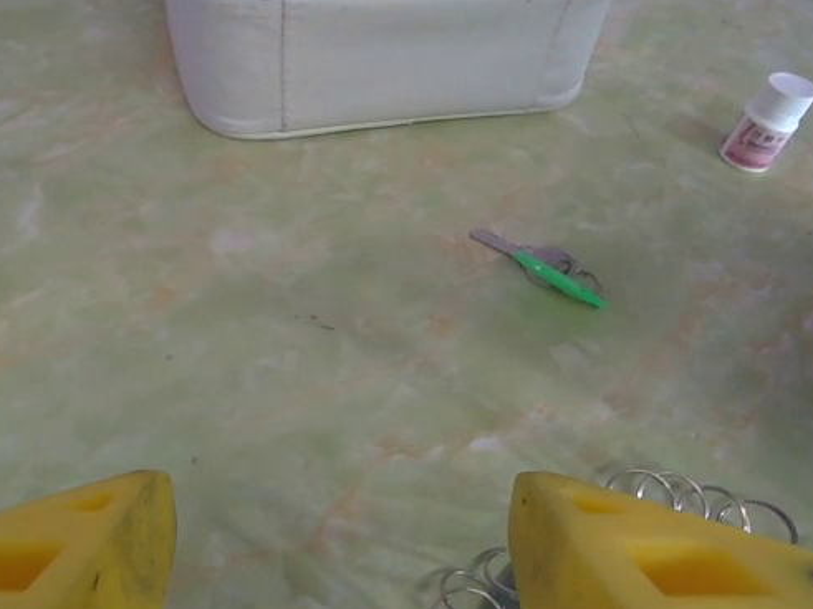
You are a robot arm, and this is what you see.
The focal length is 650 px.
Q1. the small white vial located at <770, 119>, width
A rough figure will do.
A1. Side to side, the width of the small white vial located at <770, 119> is about 3 centimetres.

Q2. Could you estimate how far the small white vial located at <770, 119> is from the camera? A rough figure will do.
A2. Along the camera's viewing axis, the small white vial located at <770, 119> is 35 centimetres out.

